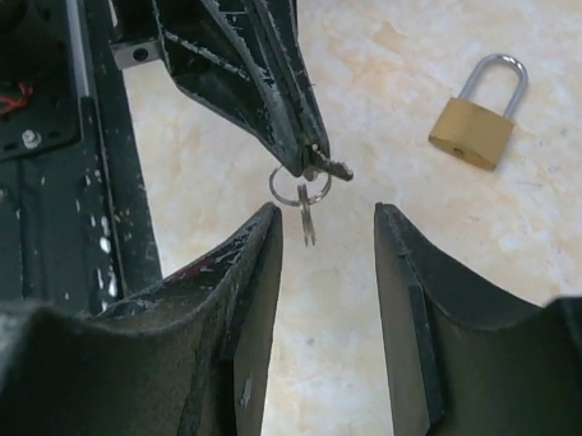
Suppose a fan blew on the shackle from the side that faces the centre of the picture. Which way would it get pushed, left or right? -> Right.
If a waterline drawn on the image rose steadily from its bottom edge, which of the padlock or the shackle would it reach first? -> The padlock.
